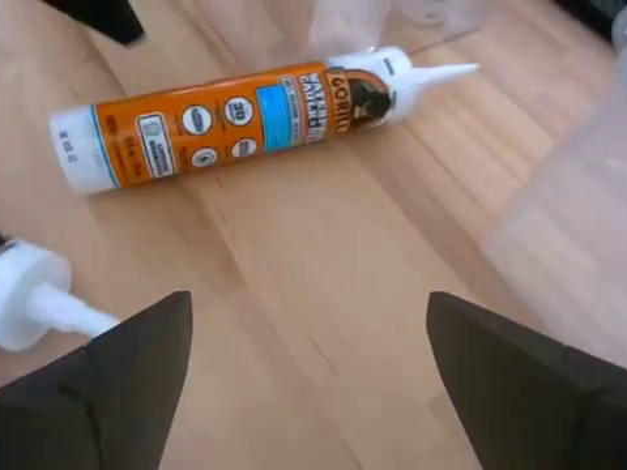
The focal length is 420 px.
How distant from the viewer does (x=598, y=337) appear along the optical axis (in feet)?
0.835

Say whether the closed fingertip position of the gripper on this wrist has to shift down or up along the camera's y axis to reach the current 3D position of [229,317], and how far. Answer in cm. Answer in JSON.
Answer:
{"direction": "down", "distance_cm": 2.6}

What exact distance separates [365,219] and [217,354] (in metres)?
0.123

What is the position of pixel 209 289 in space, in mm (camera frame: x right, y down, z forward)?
(-59, 31, 234)

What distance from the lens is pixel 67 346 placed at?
0.206 meters

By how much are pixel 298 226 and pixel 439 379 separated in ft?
0.383

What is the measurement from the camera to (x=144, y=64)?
305 mm

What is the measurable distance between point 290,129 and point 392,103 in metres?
0.071

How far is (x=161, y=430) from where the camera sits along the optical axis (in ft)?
0.266

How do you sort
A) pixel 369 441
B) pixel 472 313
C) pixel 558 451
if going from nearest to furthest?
pixel 558 451
pixel 472 313
pixel 369 441

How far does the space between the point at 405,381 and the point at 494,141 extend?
19.2cm

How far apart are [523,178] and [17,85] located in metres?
0.362

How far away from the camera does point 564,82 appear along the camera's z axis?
366 millimetres

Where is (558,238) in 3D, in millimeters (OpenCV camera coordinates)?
(157, 2, 287)

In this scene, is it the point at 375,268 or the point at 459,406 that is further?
the point at 375,268

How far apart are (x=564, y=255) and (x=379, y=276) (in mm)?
122

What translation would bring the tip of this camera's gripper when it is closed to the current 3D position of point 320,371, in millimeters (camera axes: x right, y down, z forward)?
(3, 53, 114)

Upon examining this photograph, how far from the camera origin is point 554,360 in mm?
72

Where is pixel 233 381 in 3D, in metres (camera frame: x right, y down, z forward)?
(-0.042, 0.076, 0.214)

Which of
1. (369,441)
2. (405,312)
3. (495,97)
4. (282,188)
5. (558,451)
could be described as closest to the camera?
(558,451)

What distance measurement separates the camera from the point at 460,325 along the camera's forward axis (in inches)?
3.68

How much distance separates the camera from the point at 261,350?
0.734 ft

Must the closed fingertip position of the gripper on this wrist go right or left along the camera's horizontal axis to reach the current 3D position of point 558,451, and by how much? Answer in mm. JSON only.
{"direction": "right", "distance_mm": 38}

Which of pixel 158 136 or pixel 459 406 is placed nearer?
pixel 459 406

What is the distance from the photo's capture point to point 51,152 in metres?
0.257

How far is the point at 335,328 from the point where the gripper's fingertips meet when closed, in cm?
13.2
